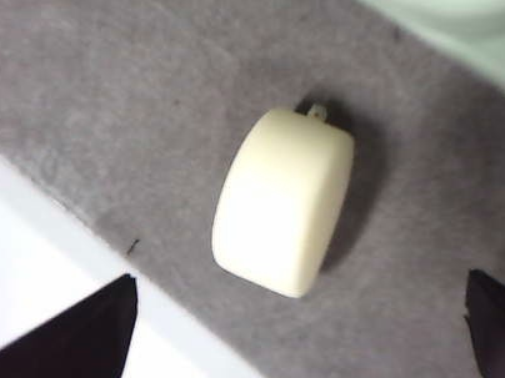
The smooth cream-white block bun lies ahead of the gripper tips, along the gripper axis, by six centimetres.
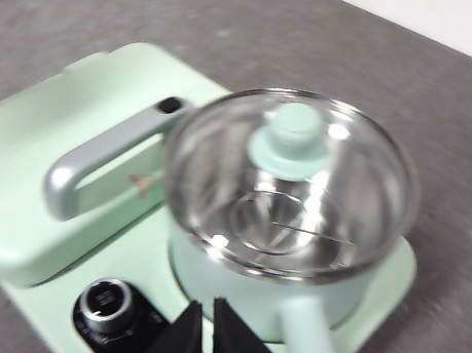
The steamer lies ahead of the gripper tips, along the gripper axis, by eighteen centimetres.
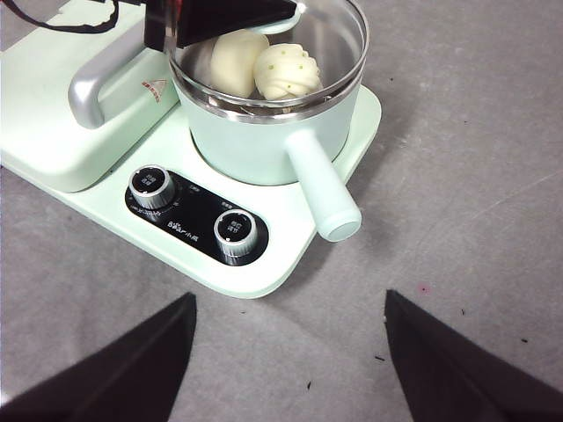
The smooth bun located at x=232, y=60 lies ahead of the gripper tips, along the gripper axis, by twenty-five centimetres.
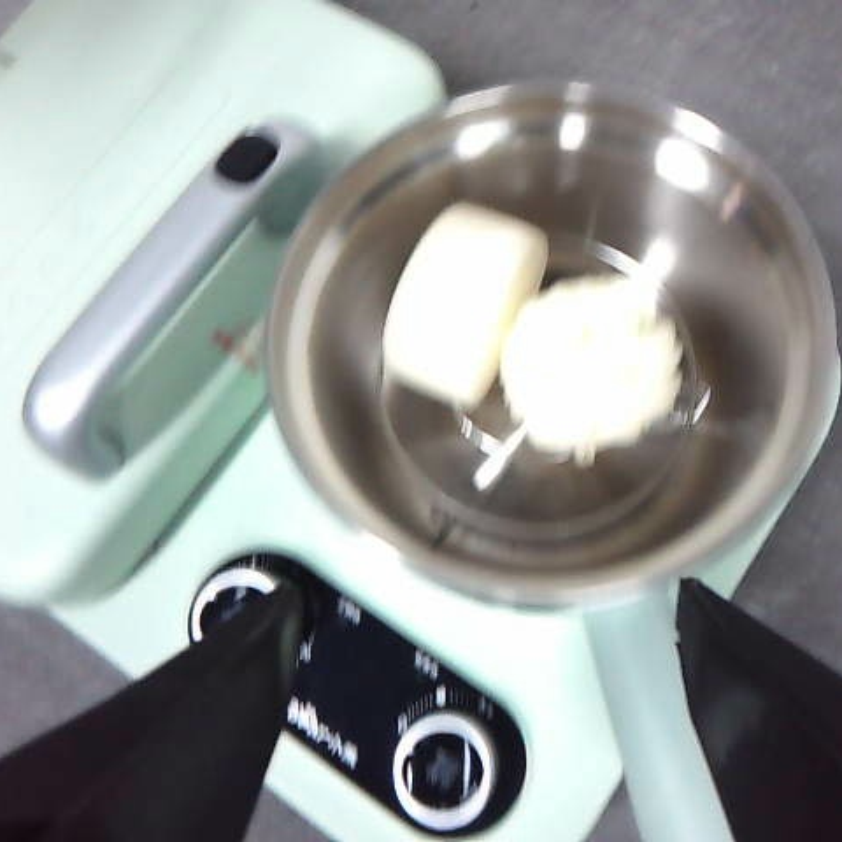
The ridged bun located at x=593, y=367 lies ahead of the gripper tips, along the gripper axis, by eleven centimetres.
